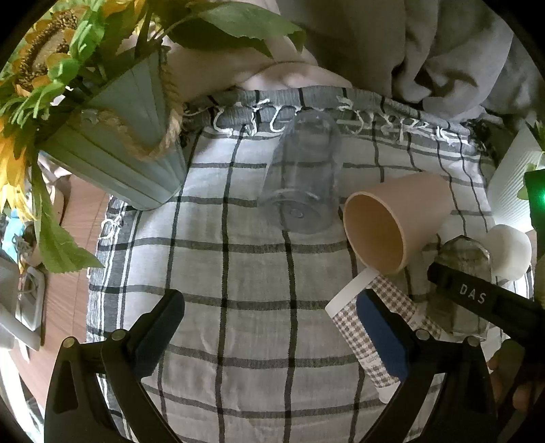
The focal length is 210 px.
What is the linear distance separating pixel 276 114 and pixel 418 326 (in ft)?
0.899

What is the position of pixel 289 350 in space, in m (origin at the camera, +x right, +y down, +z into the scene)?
(0.016, 0.098, 0.151)

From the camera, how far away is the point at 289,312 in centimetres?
16.5

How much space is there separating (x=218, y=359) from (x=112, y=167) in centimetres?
18.6

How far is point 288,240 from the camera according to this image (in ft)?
0.629

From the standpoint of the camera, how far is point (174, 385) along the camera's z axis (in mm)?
137

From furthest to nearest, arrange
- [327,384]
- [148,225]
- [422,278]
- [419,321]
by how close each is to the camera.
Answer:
[148,225] > [422,278] > [327,384] > [419,321]

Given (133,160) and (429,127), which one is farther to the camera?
(429,127)

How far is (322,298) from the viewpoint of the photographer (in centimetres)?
16.7

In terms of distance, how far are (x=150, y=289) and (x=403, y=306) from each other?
0.217 metres

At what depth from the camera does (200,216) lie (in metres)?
0.208

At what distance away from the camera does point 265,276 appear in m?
0.179

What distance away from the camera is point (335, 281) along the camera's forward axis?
0.173 meters

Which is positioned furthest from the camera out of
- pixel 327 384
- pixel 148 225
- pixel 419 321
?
pixel 148 225

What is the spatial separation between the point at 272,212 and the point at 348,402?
0.190 meters

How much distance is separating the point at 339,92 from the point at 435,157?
166 mm

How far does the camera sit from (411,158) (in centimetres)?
21.9

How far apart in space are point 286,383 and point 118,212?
27.0cm

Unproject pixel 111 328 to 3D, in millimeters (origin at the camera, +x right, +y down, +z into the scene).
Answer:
(-171, 107, 159)

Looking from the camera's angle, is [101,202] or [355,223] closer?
[355,223]

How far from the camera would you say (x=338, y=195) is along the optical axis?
20.2 centimetres

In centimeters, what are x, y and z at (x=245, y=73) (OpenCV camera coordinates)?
(-3.2, -20.7, 21.9)

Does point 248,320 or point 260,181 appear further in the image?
point 260,181
